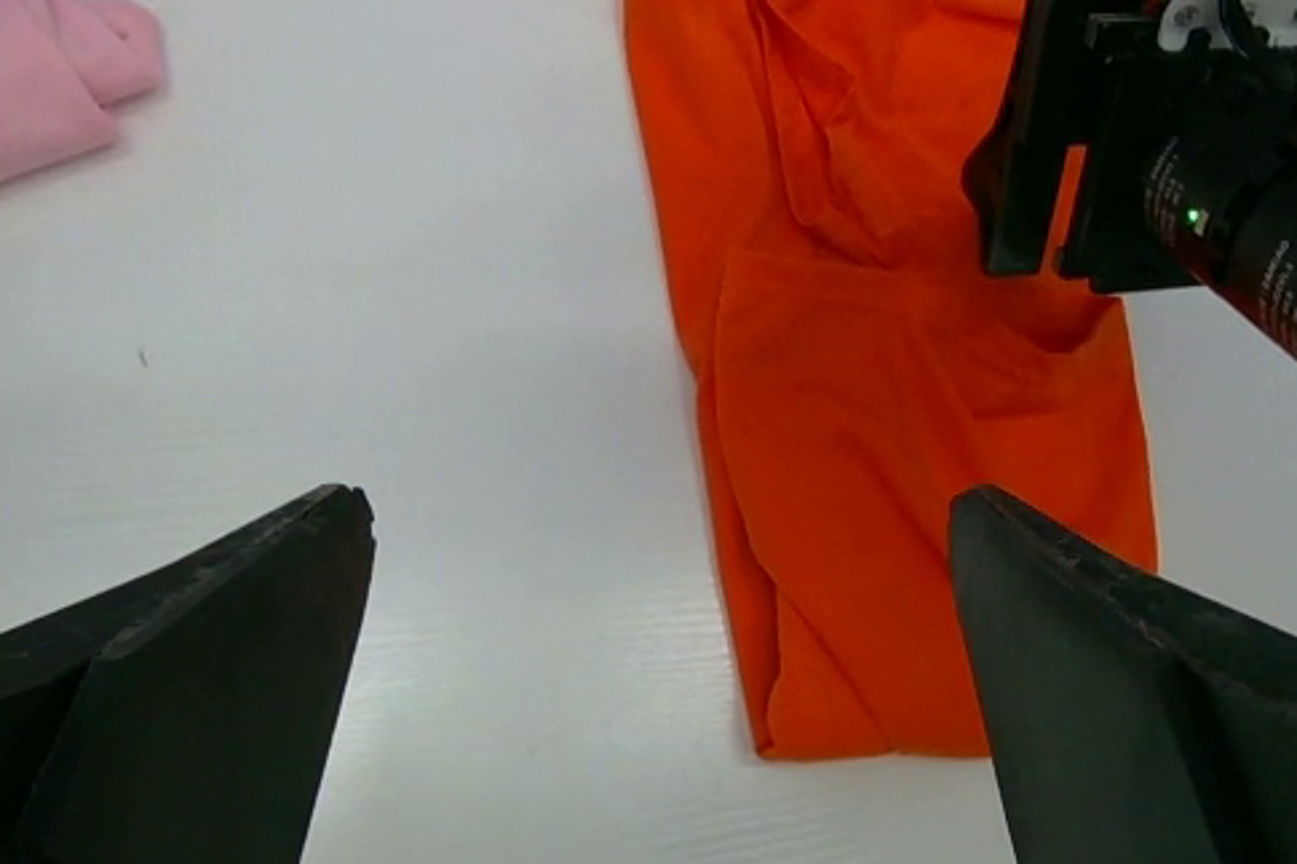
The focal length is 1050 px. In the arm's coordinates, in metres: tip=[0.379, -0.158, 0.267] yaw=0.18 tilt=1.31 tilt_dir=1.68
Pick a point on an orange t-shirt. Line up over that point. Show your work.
Orange t-shirt: pixel (816, 89)
Going straight down, the gripper lands at: (508, 704)
Gap right in the picture ≈ 0.120 m
Gap up in the picture ≈ 0.273 m
Picture right, in the arm's axes = (cos(yaw), sin(yaw)) = (cos(0.18), sin(0.18)) = (0.984, 0.179)
Picture up, in the arm's axes = (-sin(yaw), cos(yaw)) = (-0.179, 0.984)
Move = gap right × picture right + gap up × picture up = 0.120 × (0.984, 0.179) + 0.273 × (-0.179, 0.984) = (0.069, 0.290) m
New position = tip + move = (0.379, -0.158) + (0.069, 0.290) = (0.448, 0.132) m
Length of the move = √(0.069² + 0.290²) = 0.298 m
Already lined up (within 0.02 m)? 0.298 ≥ 0.02, so no
